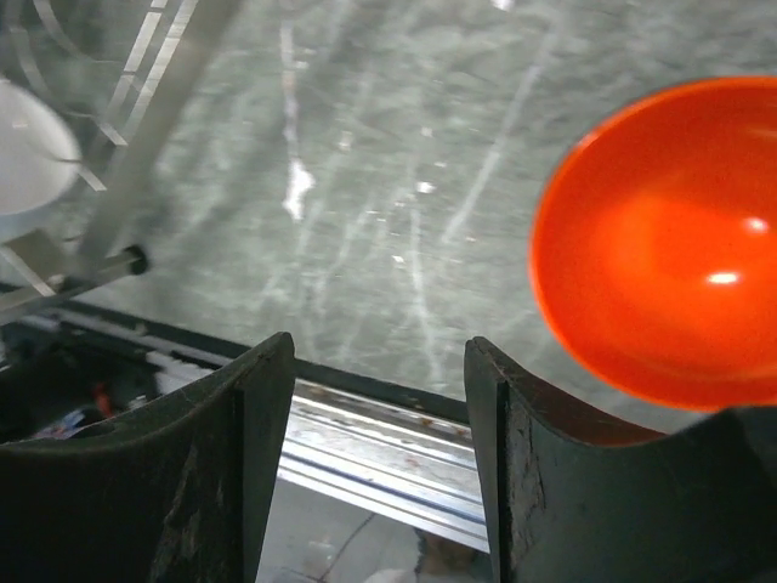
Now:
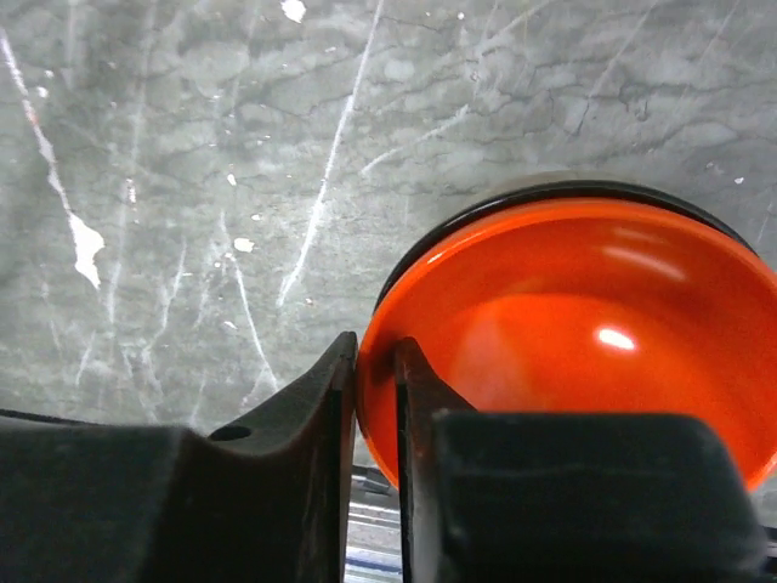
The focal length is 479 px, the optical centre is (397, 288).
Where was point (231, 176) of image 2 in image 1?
[426, 129]
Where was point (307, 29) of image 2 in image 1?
[510, 15]
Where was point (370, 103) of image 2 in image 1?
[549, 71]
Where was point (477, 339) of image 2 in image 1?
[625, 251]
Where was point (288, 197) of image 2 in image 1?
[469, 147]
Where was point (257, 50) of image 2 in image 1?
[469, 31]
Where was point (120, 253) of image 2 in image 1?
[323, 192]
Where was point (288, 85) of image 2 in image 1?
[487, 57]
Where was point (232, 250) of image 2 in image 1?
[414, 192]
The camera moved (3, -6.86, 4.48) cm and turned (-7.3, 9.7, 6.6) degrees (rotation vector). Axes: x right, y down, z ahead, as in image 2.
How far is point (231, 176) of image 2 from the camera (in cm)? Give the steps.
Match in image 1: (426, 129)
Lens distortion: small
Corrected for the turn = (426, 129) rotated by (7.3, -9.7, -6.6) degrees = (321, 59)
Shift in y = 59 - 176 = -117 px
Pixels from centre = 59 - 288 = -229 px
Depth = (focal length * move down - pixels from centre * move ahead) / shift = (479 * (-6.86) - (-229) * 4.48) / (-117) = (-3285.94 - (-1025.92)) / (-117) = -2260.02 / (-117) = 19.3 cm
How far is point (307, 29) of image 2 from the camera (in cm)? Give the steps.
Match in image 1: (510, 15)
Lens distortion: small
Corrected for the turn = (510, 15) rotated by (7.3, -9.7, -6.6) degrees = (396, -73)
Shift in y = -73 - 29 = -102 px
Pixels from centre = -73 - 288 = -361 px
Depth = (focal length * move down - pixels from centre * move ahead) / shift = (479 * (-6.86) - (-361) * 4.48) / (-102) = (-3285.94 - (-1617.28)) / (-102) = -1668.66 / (-102) = 16.4 cm
